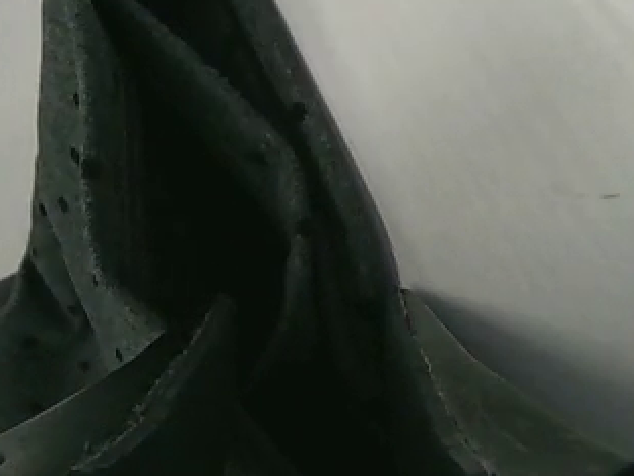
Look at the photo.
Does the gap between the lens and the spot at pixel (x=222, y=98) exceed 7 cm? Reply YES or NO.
YES

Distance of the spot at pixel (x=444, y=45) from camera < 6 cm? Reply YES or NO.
NO

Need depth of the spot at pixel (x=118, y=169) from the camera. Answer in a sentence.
It's about 15.6 cm away.

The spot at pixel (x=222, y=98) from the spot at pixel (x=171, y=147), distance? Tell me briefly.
1.8 cm

